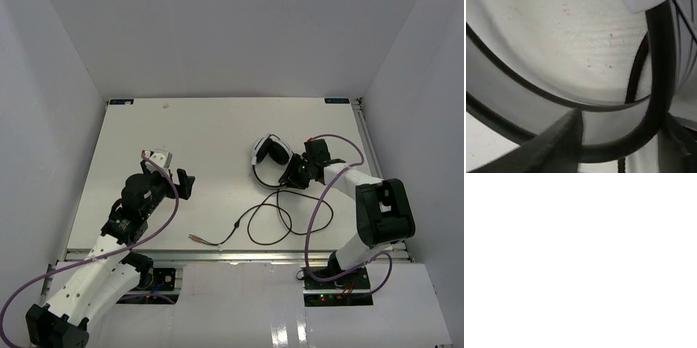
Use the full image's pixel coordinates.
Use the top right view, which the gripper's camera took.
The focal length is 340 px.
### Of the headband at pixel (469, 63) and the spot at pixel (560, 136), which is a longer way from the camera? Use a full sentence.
Of the pair the headband at pixel (469, 63) and the spot at pixel (560, 136), the one farther out is the headband at pixel (469, 63).

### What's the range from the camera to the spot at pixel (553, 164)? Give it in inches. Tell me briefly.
The spot at pixel (553, 164) sits 3.8 inches from the camera.

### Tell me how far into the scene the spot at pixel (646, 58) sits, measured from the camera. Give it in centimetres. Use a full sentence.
Along the camera's viewing axis, the spot at pixel (646, 58) is 15.6 centimetres out.

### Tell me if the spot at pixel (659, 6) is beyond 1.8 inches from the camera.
Yep

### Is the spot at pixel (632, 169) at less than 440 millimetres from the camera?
Yep

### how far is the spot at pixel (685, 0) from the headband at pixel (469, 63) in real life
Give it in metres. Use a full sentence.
The vector from the headband at pixel (469, 63) to the spot at pixel (685, 0) has a length of 0.120 metres.

